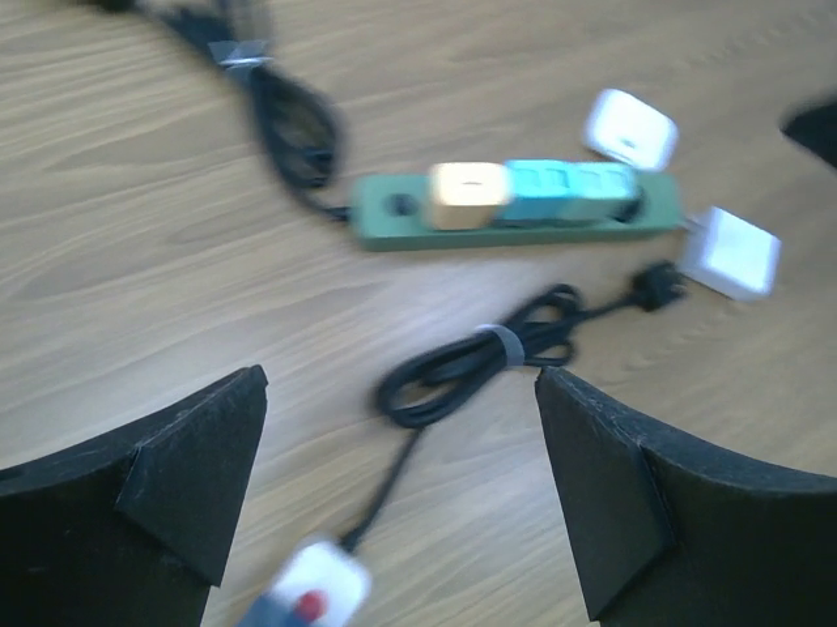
A guess about which side of the white charger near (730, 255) the green power strip is on turned out correct. Which side was guessed, left or right?
left

Which side of the white charger, right or left in the camera view, faces away from the green power strip?
right

